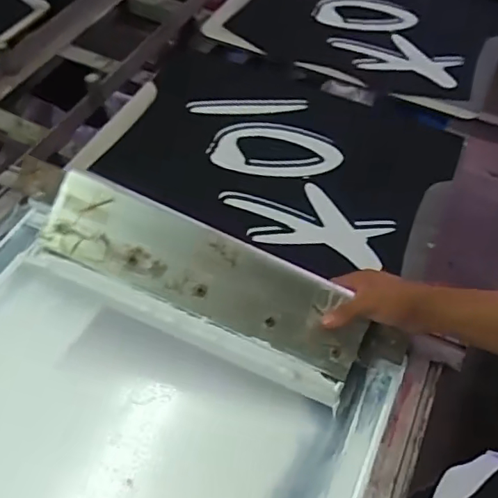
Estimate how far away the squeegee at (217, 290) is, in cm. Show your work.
Endpoints: (49, 216), (356, 357)
True size ≈ 36.4 cm
Size in the image = √((356 − 49)² + (357 − 216)²) = 338 px
Focal length ≈ 510 px
Depth = focal length × true size / size in the image = 510 × 36.4 / 338 = 54.9 cm
